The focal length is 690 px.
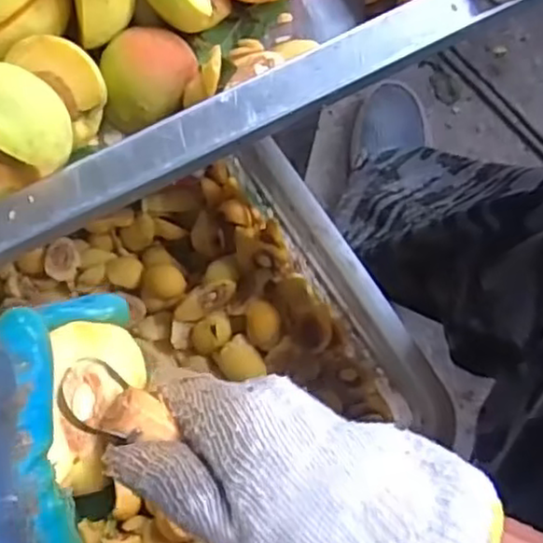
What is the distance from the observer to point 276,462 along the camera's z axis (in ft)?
0.853

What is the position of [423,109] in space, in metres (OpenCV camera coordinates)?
(0.177, -0.192, 0.818)

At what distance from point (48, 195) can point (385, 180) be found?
0.450m

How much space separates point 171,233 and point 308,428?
0.360m

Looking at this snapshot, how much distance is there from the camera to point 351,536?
0.252m

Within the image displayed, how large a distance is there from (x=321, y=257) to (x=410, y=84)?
39.0cm

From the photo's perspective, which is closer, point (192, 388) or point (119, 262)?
point (192, 388)

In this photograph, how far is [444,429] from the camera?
0.494 meters

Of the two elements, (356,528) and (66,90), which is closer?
(356,528)

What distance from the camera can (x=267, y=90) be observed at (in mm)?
345

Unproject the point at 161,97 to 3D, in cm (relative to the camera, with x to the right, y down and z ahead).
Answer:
(-6.1, -9.6, 37.2)

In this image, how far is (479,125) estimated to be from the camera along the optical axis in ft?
2.745

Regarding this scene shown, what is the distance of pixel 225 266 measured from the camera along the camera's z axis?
58.4 centimetres

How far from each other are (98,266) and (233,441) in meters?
0.374

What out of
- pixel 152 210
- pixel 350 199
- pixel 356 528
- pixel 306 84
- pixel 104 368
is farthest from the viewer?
pixel 350 199

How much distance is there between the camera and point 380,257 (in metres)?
0.599

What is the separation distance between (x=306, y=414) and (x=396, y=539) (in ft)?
0.179

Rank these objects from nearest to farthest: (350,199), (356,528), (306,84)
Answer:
(356,528)
(306,84)
(350,199)

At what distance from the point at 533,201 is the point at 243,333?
249 millimetres

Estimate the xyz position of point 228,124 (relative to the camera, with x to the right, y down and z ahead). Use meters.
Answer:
(-0.022, -0.073, 0.338)

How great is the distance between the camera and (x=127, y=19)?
374mm

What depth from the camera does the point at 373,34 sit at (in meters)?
0.353
